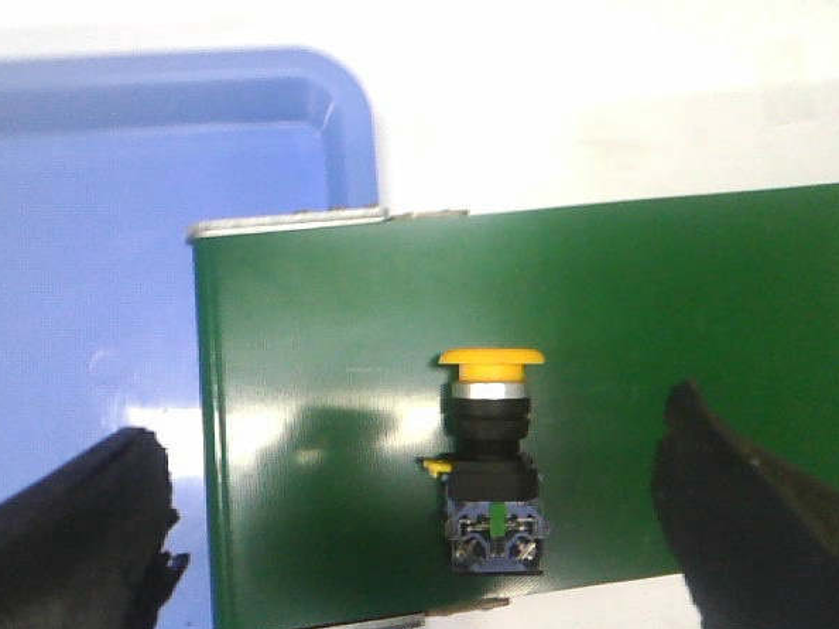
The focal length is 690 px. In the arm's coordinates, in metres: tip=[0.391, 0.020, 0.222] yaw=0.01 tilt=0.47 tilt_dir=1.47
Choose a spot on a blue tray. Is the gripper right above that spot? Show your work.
Blue tray: at (95, 159)
Spot straight below the gripper: (379, 443)
Offset right in the picture: about -0.131 m
Offset up in the picture: about 0.119 m
Picture right, in the arm's axes = (cos(yaw), sin(yaw)) = (cos(0.01), sin(0.01)) = (1.000, 0.010)
Picture up, in the arm's axes = (-sin(yaw), cos(yaw)) = (-0.010, 1.000)
Move = offset right * picture right + offset up * picture up = -0.131 * (1.000, 0.010) + 0.119 * (-0.010, 1.000) = (-0.132, 0.118) m
Goal = tip + move = (0.391, 0.020) + (-0.132, 0.118) = (0.259, 0.138) m
Length of the move = sqrt((-0.132)^2 + 0.118^2) = 0.177 m
Lined up (within 0.02 m)? 0.177 >= 0.02, so no
